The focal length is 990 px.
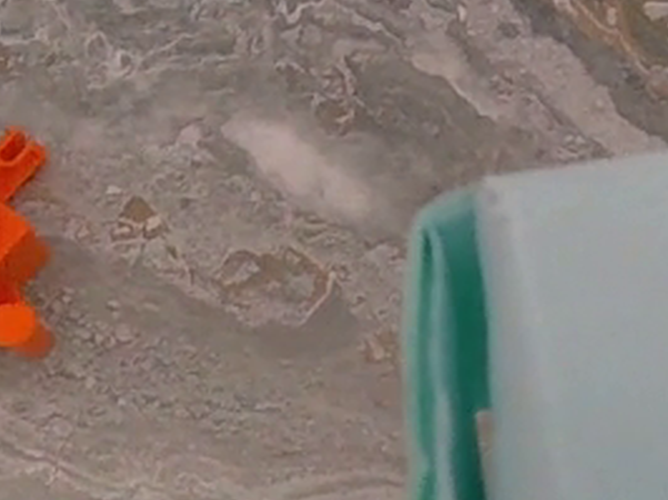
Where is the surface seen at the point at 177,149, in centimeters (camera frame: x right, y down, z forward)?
(-3.1, -2.0, 21.3)

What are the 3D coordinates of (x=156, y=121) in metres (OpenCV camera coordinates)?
(-0.035, -0.025, 0.215)

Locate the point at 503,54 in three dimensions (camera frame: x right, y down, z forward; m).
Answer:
(0.038, -0.044, 0.225)

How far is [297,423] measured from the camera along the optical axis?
0.656 ft

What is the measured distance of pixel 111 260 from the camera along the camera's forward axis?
8.12 inches

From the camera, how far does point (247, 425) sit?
199 millimetres

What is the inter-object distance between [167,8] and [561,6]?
0.09 meters

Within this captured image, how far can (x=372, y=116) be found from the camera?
8.62 inches

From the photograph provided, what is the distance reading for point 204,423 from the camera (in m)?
0.20

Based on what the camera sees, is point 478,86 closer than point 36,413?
No

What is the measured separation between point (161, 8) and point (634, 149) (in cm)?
10.6

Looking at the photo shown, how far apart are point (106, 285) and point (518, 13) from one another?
4.25 inches

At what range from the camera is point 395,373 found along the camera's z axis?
20.4cm

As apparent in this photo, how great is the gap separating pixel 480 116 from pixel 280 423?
8.0 cm

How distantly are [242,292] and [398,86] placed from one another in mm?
57

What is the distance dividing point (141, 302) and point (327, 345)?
0.04m

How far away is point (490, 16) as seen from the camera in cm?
22.8

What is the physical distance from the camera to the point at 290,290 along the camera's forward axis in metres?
0.21

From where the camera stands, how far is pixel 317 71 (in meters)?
0.22
